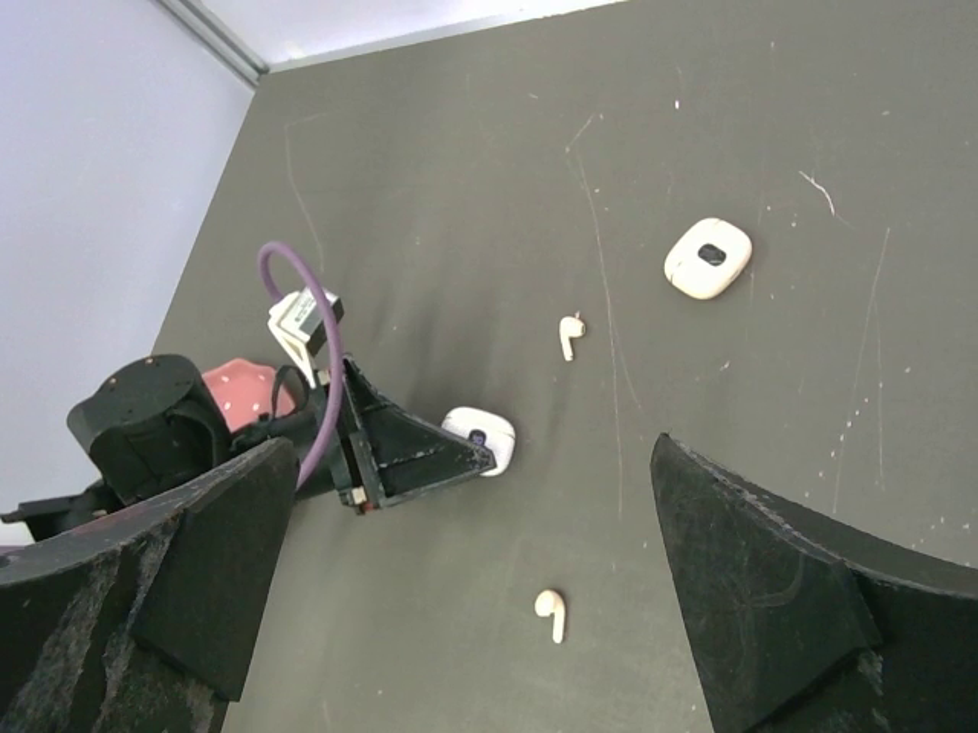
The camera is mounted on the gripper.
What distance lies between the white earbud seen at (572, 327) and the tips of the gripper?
The white earbud seen at (572, 327) sits 30.0 centimetres from the gripper's fingertips.
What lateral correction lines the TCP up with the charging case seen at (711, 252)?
The horizontal offset in the image from the tool tip to the charging case seen at (711, 252) is 15.0 centimetres to the right.
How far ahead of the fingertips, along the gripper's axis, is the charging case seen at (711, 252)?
Depth-wise, along the approach, the charging case seen at (711, 252) lies in front of the fingers by 22.9 centimetres.
